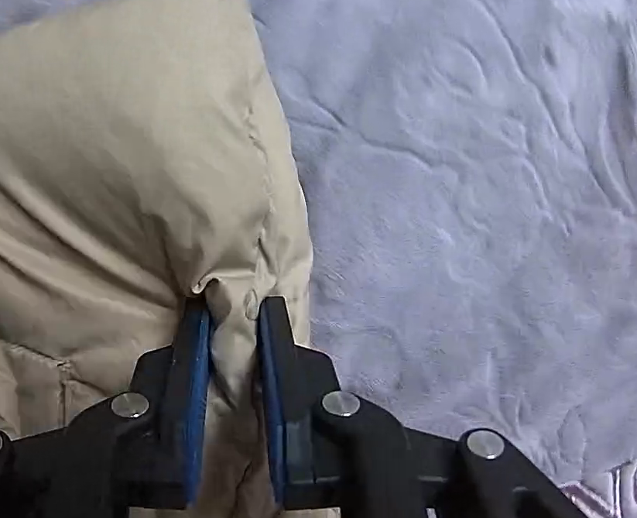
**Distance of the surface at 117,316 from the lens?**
~0.121 metres

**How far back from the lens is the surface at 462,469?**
~0.071 metres

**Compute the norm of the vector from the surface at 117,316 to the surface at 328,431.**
~0.073 metres

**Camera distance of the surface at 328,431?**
~0.077 metres

